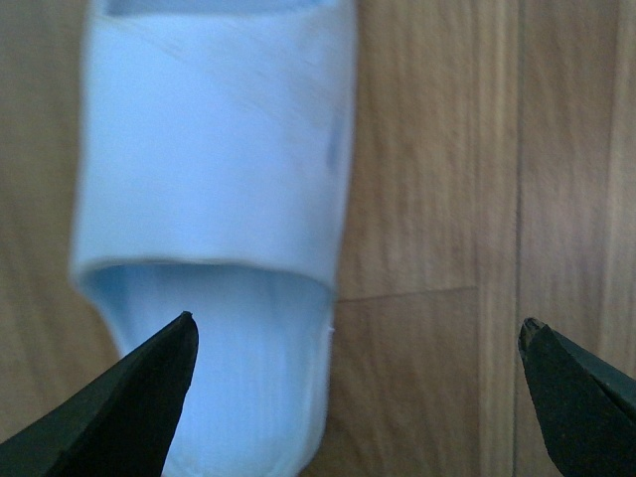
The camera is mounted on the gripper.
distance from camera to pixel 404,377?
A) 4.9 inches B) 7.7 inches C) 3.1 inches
B
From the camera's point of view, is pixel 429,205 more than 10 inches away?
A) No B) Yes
A
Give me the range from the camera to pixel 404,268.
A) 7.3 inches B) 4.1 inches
A
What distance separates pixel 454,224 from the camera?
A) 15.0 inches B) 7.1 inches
B
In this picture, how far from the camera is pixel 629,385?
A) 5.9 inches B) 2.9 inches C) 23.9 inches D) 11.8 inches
B
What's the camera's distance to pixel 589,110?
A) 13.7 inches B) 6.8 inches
B
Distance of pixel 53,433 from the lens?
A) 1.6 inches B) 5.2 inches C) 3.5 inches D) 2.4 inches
D
